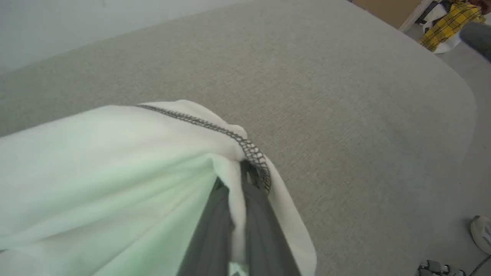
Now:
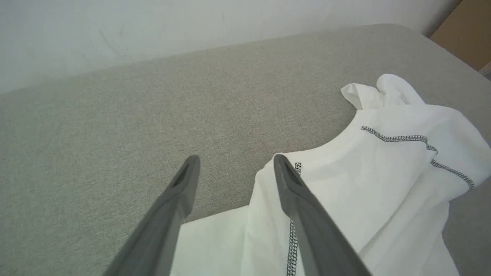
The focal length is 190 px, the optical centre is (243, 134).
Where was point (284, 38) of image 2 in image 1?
[182, 19]
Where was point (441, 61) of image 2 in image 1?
[358, 24]
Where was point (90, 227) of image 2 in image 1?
out of view
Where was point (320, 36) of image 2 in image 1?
[227, 12]
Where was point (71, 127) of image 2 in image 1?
out of view
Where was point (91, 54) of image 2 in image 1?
out of view
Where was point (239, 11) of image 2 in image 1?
out of view
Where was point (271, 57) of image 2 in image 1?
[160, 44]
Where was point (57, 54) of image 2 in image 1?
out of view
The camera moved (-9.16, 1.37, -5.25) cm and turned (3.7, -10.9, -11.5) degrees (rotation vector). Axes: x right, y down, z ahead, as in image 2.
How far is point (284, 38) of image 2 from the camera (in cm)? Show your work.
Match in image 1: (182, 19)
Lens distortion: small
With the camera's turn undone = (182, 19) rotated by (-3.7, 10.9, 11.5) degrees = (242, 33)
Disparity in x = 242 - 284 = -42 px
Pixels from centre = 242 - 243 = -1 px
Depth = (focal length · move right - pixels from centre · move ahead) / disparity = (190 · (-9.16) - (-1) · (-5.25)) / (-42) = (-1740.4 - 5.25) / (-42) = -1745.65 / (-42) = 41.6 cm
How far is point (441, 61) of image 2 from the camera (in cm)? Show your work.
Match in image 1: (358, 24)
Lens distortion: too large to triangulate
Depth ≈ 41.1 cm
